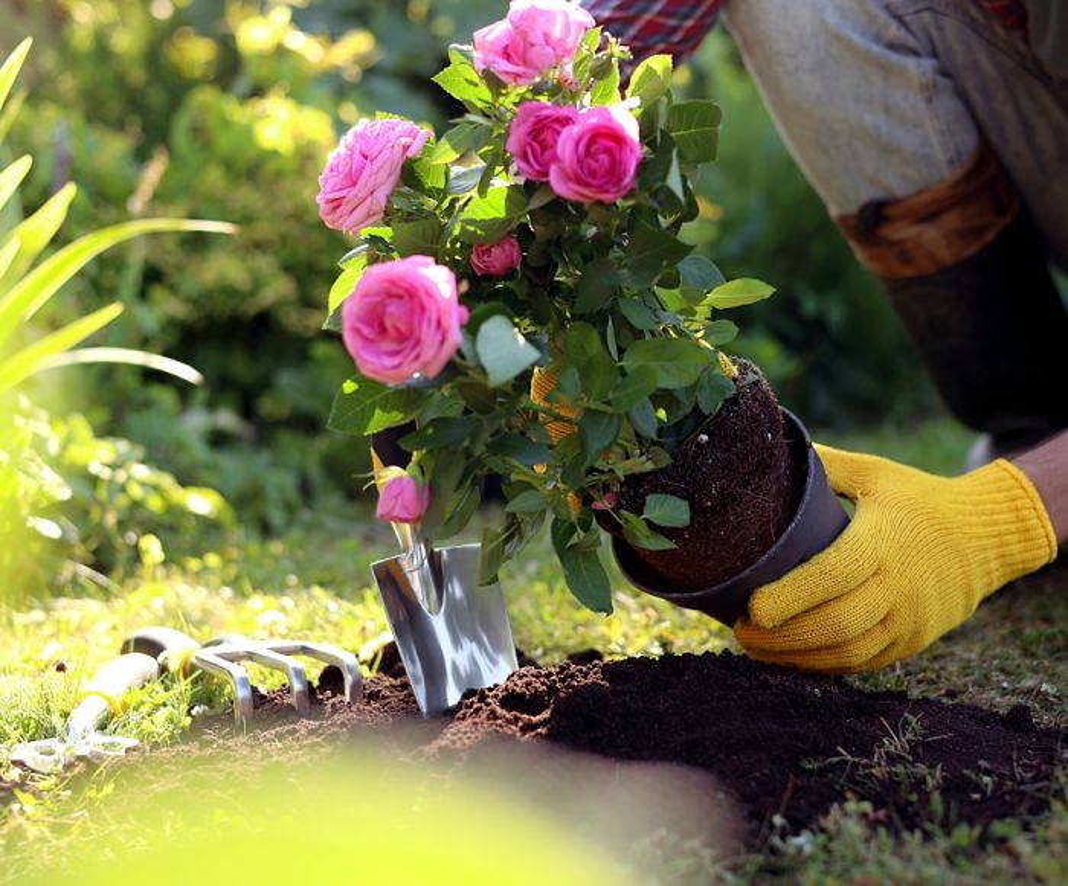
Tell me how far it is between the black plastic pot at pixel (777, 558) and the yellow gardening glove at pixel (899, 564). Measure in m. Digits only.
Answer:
0.080
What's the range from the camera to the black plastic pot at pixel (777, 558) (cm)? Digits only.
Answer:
121.0
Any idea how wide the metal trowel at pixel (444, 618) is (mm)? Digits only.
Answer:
69
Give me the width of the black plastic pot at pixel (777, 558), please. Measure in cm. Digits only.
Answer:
11.6
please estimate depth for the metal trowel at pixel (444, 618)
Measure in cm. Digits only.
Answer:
127.0
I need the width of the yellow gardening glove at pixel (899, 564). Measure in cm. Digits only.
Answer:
13.0
